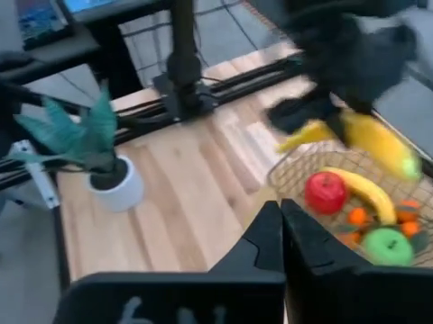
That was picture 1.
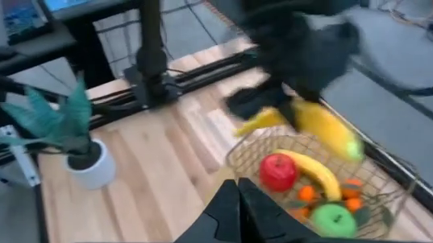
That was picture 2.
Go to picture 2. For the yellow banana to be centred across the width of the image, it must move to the left.
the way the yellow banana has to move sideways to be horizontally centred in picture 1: left.
